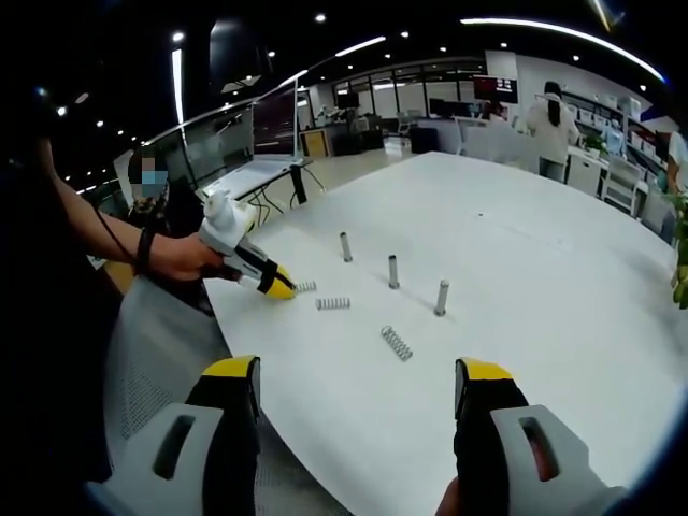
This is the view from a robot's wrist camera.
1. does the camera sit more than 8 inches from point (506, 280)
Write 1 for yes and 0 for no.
1
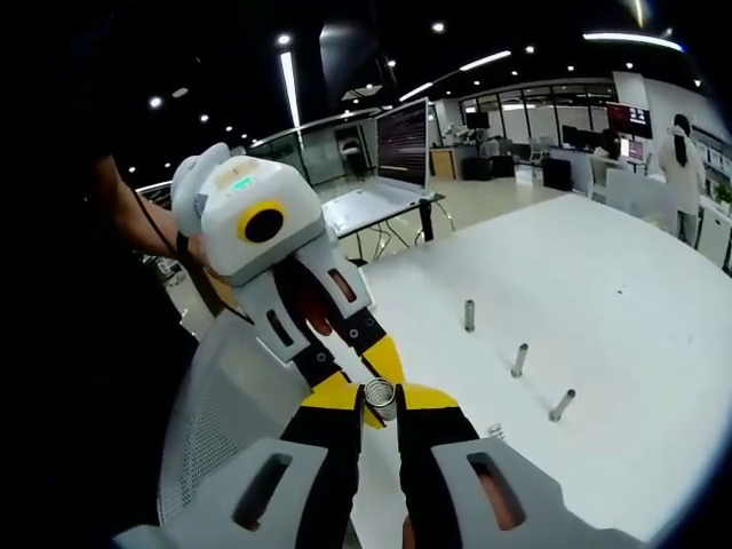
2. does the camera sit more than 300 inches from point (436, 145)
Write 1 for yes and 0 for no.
0
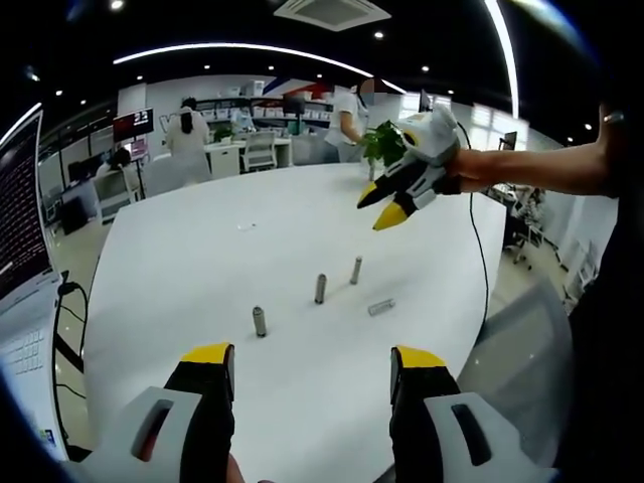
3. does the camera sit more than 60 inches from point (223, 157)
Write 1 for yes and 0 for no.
1
